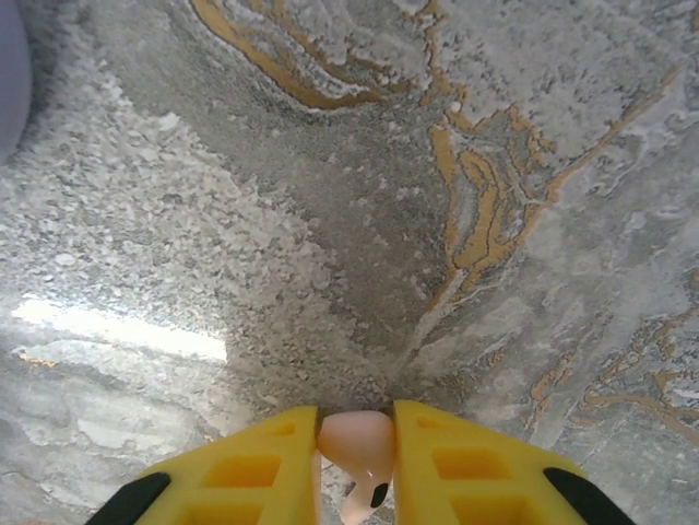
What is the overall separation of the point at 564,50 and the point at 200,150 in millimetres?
63

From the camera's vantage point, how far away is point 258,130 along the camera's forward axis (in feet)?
0.237

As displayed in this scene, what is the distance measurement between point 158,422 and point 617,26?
115mm

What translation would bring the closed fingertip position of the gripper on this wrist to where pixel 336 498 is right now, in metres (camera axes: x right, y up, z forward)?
(-0.004, -0.021, 0.008)

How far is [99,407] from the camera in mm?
90

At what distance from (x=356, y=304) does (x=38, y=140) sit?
6.2cm

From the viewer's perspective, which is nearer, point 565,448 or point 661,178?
point 661,178

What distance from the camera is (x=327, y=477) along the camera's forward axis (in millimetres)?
99

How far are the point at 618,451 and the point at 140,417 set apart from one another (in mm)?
110

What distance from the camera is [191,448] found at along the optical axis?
0.095m

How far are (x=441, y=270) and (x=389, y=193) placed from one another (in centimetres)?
1.9

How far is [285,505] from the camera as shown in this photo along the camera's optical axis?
56mm

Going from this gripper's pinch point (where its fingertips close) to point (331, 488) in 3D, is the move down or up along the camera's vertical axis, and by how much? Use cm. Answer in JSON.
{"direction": "down", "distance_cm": 1.8}

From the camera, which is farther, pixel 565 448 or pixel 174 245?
pixel 565 448

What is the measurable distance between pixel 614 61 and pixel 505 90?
0.019 meters

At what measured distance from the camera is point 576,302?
0.086m

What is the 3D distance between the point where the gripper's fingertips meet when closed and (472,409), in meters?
0.026

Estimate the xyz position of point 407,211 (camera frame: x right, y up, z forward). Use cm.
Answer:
(1.0, 0.9, 7.8)

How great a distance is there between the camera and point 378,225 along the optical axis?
7.9 cm

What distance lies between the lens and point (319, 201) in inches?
3.02

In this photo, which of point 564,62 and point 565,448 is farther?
point 565,448

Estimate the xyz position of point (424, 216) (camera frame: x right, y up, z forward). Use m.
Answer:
(0.013, 0.009, 0.079)

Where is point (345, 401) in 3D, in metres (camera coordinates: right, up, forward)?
(-0.001, -0.030, 0.092)

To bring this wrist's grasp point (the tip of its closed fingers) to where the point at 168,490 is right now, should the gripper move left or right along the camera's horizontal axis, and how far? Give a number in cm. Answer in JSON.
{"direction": "left", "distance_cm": 2.7}

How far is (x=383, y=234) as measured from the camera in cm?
7.9
